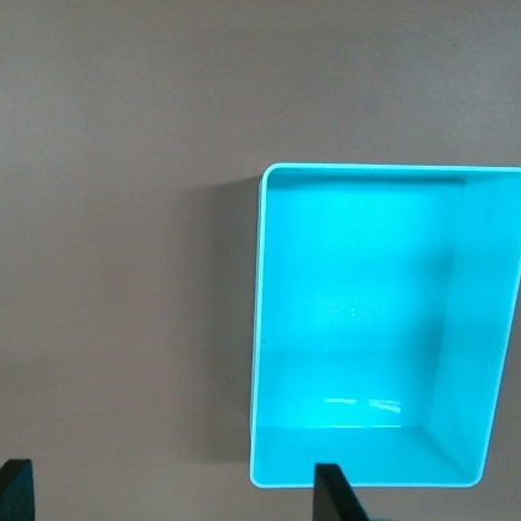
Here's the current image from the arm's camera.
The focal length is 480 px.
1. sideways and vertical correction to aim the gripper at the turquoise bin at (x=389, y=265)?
That's 0.213 m to the right and 0.054 m up.
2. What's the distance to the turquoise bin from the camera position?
It's 0.528 m away.
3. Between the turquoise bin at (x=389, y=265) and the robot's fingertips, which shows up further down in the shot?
In the shot, the robot's fingertips appear further down.
